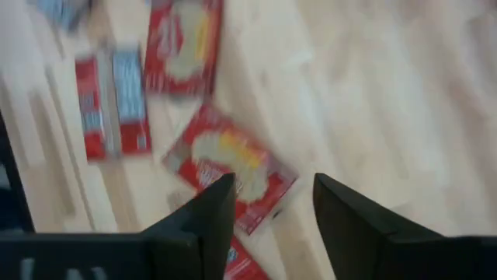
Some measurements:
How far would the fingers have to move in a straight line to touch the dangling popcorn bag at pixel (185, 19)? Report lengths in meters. 0.34m.
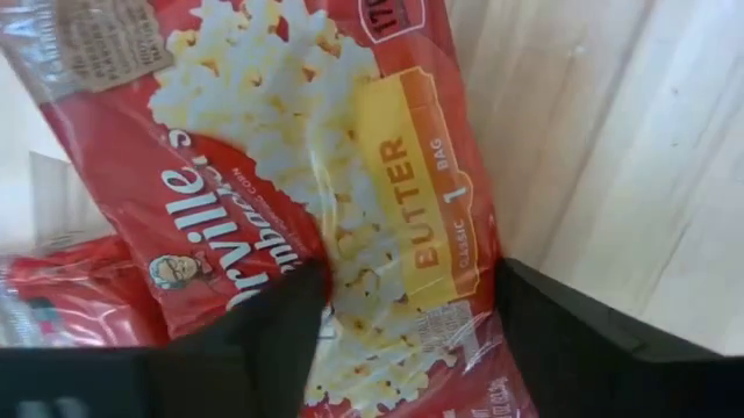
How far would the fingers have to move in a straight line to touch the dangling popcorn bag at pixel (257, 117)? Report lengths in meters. 0.06m.
